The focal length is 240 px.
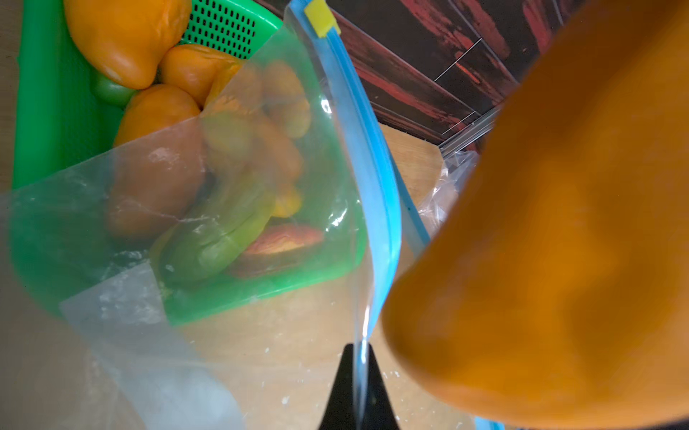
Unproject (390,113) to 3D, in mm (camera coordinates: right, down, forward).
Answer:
(94, -242, 595)

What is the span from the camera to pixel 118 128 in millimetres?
230

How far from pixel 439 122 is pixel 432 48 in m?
0.25

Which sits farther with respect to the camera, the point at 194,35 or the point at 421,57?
the point at 421,57

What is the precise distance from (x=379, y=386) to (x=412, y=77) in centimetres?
55.8

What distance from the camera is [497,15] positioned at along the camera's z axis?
426 millimetres

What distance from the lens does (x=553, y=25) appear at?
474 millimetres

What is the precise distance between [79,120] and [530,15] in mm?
663

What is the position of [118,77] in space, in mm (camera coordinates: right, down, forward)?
(-196, -109, 200)

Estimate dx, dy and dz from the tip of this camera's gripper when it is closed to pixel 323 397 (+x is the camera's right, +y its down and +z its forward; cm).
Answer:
(-3.4, 14.2, 17.9)

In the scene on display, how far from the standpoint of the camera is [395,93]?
53.8 centimetres

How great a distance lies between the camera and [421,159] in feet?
2.26

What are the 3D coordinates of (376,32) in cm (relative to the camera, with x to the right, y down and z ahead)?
(3.8, -28.8, 40.0)

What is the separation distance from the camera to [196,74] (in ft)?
0.82

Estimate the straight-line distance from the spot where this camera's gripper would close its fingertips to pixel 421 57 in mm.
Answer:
522

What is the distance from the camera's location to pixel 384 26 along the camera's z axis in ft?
1.30

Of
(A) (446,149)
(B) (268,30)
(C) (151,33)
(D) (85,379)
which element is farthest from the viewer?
(A) (446,149)

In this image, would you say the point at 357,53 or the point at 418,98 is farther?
the point at 418,98

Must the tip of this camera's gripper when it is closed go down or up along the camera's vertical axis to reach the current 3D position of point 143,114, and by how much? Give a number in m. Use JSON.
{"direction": "up", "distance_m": 0.136}

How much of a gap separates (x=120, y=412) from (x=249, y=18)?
15.78 inches

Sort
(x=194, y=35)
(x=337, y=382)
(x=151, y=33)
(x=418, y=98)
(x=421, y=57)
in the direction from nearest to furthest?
(x=337, y=382) < (x=151, y=33) < (x=194, y=35) < (x=421, y=57) < (x=418, y=98)

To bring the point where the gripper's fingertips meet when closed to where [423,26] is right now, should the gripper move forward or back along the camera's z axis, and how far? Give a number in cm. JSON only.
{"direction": "forward", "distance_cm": 31.5}

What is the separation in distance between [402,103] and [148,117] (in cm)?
49.8

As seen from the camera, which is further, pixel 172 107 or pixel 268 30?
pixel 268 30

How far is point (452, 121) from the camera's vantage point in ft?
2.27

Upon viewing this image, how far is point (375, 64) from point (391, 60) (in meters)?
0.03

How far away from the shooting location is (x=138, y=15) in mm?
207
